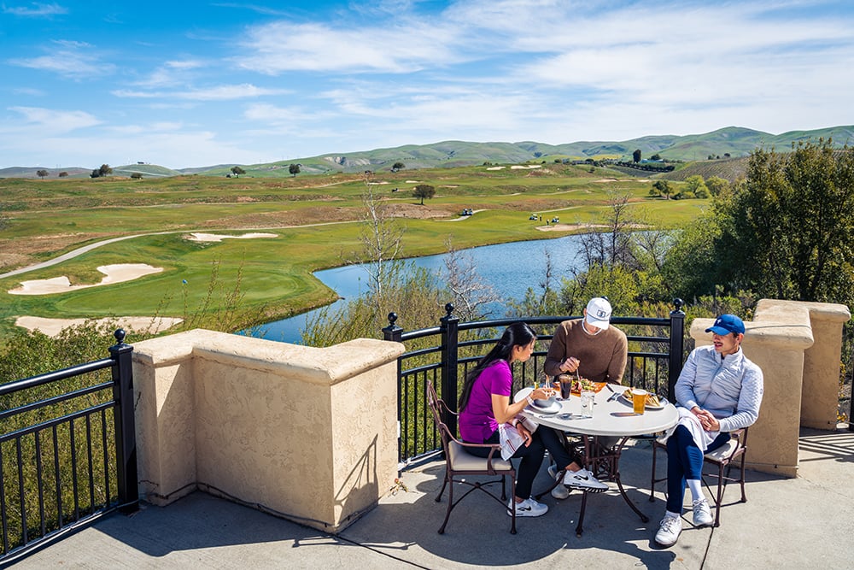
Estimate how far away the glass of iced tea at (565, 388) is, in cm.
489.8
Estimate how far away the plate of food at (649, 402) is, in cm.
480.9
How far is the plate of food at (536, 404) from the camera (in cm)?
460.5
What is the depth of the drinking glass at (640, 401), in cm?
457.8
